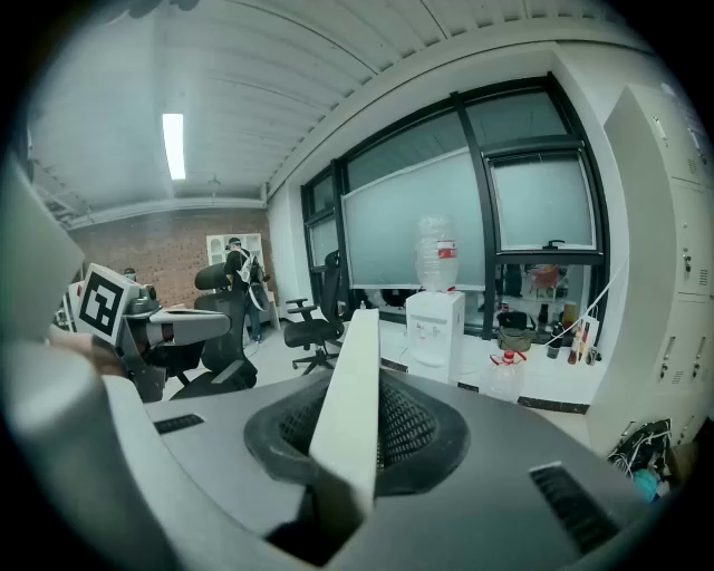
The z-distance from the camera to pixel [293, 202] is 8.6 ft.
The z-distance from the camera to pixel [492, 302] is 3.7 ft.
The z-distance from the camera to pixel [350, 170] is 6.8 ft.
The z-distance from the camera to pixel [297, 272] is 9.0 ft.
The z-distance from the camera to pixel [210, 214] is 8.0 ft.
